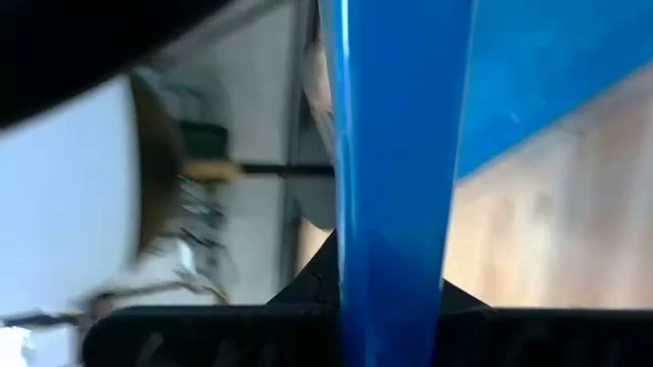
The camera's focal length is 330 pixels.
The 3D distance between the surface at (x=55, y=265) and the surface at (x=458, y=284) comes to 321 millimetres.
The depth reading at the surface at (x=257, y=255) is 2548 millimetres.
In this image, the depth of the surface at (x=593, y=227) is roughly 226 millimetres.
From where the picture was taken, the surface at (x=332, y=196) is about 403 millimetres away.
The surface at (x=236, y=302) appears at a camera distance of 2874 millimetres.
